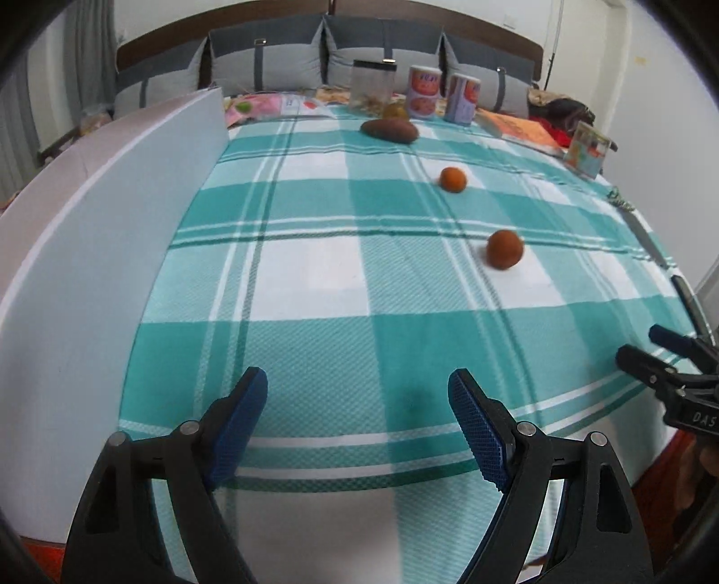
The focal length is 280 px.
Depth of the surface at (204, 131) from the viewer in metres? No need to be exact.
0.25

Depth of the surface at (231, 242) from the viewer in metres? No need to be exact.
0.21

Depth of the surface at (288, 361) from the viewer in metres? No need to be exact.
0.15

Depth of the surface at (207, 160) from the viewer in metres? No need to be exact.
0.27

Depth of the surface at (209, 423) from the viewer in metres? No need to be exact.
0.07

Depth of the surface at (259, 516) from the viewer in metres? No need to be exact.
0.09

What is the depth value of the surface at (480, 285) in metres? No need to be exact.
0.19

